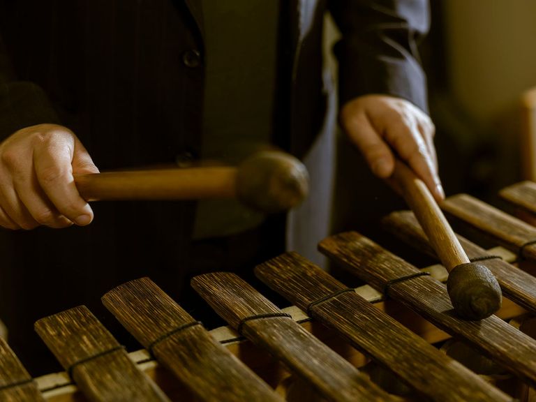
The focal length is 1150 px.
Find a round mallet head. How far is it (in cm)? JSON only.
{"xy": [272, 181], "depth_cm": 96.0}
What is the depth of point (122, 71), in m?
1.390
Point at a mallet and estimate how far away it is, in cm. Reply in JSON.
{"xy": [209, 182], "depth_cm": 99.7}
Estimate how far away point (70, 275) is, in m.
1.459
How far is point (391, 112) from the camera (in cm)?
141.5
